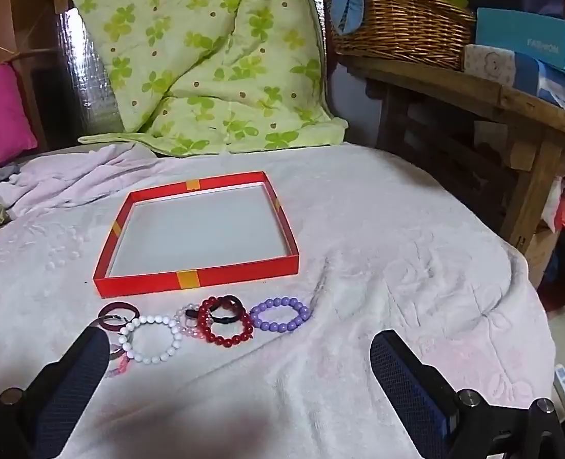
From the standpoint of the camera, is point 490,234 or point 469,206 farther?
point 469,206

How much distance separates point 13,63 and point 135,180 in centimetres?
70.1

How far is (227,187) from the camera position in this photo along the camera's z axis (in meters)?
0.595

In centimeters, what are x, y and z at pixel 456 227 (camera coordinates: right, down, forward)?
(30.6, -0.4, 49.2)

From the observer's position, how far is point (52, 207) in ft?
2.075

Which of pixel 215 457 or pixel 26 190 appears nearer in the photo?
pixel 215 457

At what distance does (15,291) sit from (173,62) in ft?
2.752

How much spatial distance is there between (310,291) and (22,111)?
101.7 centimetres

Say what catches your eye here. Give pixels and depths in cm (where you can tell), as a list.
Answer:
- shallow red tray (197, 278): 36.8 cm
- purple bead bracelet (279, 314)
- white bead bracelet (154, 338)
- dark maroon bangle (117, 316)
- dark red bead bracelet (224, 327)
- pale pink blanket (360, 235): 47.9 cm

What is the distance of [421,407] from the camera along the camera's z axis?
0.070 meters

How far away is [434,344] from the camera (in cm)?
30.4

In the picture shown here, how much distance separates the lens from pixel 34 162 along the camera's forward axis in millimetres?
694

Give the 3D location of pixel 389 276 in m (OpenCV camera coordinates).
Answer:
(0.142, 0.060, 0.395)

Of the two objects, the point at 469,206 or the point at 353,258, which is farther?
the point at 469,206

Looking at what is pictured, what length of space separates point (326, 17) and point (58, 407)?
3.867ft

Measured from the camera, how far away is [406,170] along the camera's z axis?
70.0cm

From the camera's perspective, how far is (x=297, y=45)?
3.145 ft

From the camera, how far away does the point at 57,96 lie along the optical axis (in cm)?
92.6
